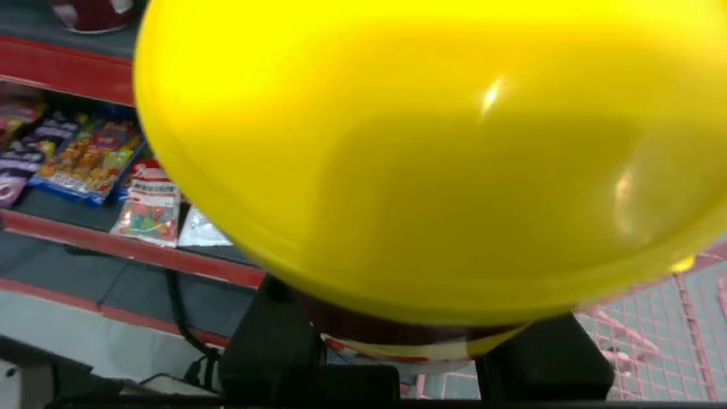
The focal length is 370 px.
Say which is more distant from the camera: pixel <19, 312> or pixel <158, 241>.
pixel <19, 312>
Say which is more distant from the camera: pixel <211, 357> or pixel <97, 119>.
pixel <211, 357>
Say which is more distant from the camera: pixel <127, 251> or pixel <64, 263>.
pixel <64, 263>
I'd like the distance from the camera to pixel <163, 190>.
approx. 707 mm
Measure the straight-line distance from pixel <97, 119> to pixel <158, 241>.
approx. 332 mm
